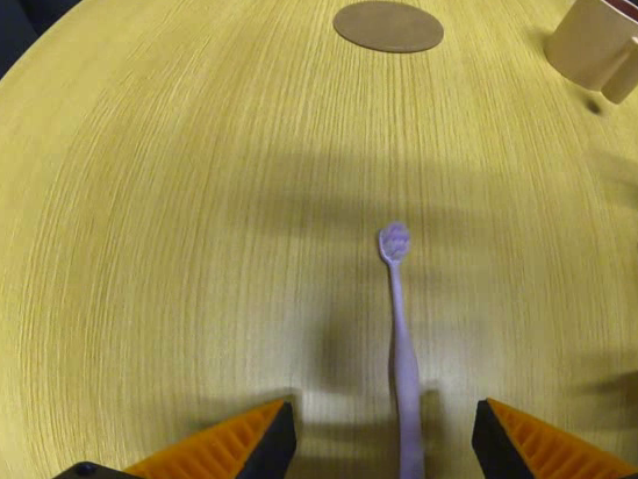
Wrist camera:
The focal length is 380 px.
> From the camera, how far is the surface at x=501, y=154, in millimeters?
180
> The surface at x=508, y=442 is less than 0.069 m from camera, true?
no
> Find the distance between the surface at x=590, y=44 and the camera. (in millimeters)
184
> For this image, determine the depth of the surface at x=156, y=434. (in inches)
5.3
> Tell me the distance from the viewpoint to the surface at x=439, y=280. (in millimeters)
156
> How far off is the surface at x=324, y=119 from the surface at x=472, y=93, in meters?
0.093
